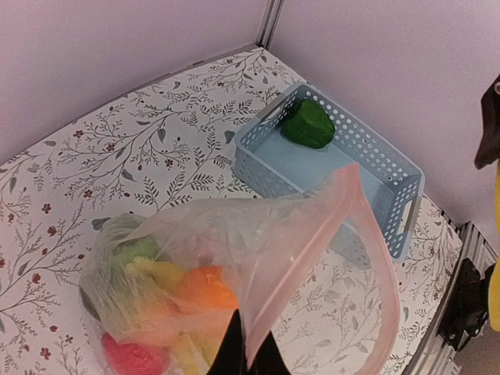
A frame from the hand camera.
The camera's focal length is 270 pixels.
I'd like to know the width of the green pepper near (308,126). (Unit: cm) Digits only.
8.9
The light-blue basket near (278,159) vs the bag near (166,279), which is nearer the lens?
bag
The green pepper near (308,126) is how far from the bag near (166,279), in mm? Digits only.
327
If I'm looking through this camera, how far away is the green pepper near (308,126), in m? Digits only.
0.434
